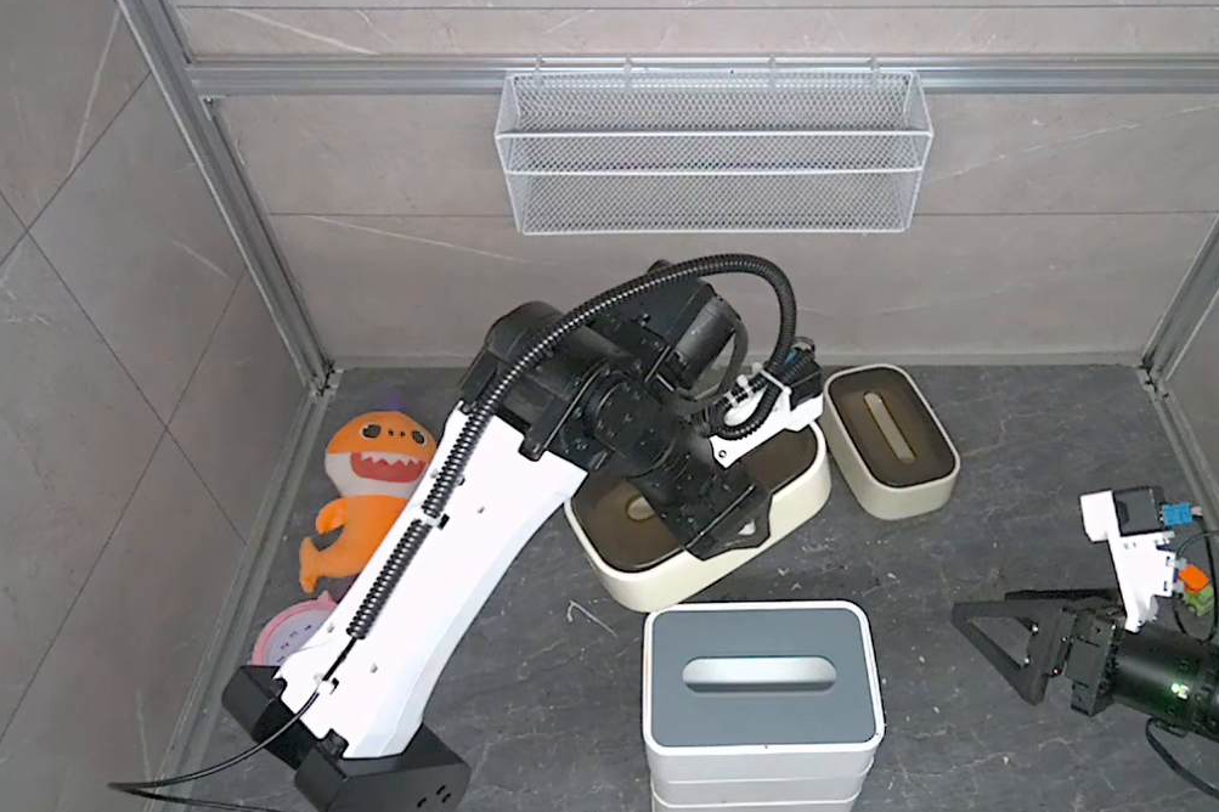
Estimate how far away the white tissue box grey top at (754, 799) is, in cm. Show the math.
Edges: (650, 802), (859, 796)
True size ≈ 17.5 cm
Size in the image = sqrt((859 - 650)^2 + (802 - 796)^2) = 209 px
Focal length ≈ 890 px
Depth = focal length * true size / size in the image = 890 * 17.5 / 209 = 74.5 cm
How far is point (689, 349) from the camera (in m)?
0.528
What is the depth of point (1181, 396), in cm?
126.5
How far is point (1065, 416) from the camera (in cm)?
117.7
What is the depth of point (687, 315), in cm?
49.8
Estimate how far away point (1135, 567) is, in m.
0.571
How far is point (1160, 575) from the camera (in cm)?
57.0
